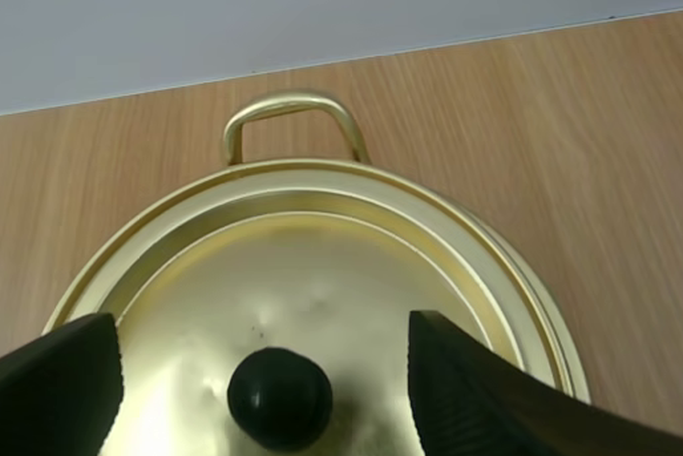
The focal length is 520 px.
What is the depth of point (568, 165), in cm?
25.5
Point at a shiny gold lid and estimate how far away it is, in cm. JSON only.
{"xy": [336, 270], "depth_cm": 17.6}
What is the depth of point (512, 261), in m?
0.17
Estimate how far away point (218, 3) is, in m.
0.26
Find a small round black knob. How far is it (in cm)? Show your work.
Position in the image: (279, 398)
Opposite edges: (232, 376), (328, 423)
Apparent size = sqrt((328 - 232)^2 + (423 - 376)^2) = 107 px
Actual size ≈ 3.0 cm
Distance from the camera = focal length * actual size / apparent size = 520 * 3.0 / 107 = 14.6 cm
